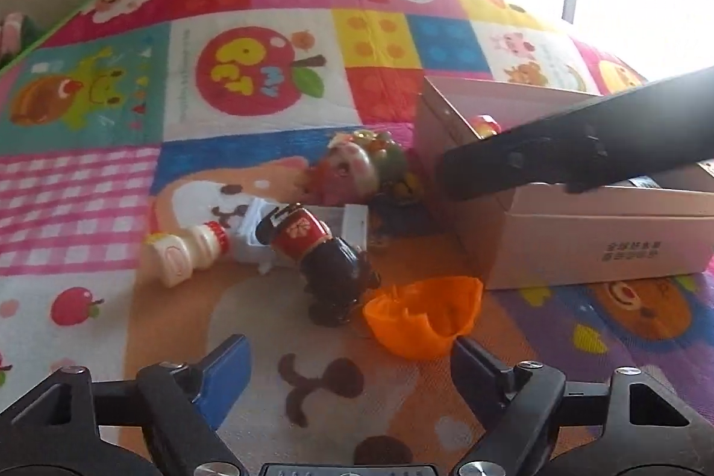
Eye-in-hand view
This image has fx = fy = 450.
To make the small white bottle @ <197, 247> bump the orange cup-shaped toy by a sideways shove, should the shove go rightward or leftward, as the camera sees it?
=> Rightward.
To guard the orange cup-shaped toy against a sideways collision with the small white bottle @ <197, 247>, on which side of the orange cup-shaped toy should a bumper go, left or right?
=> Left.
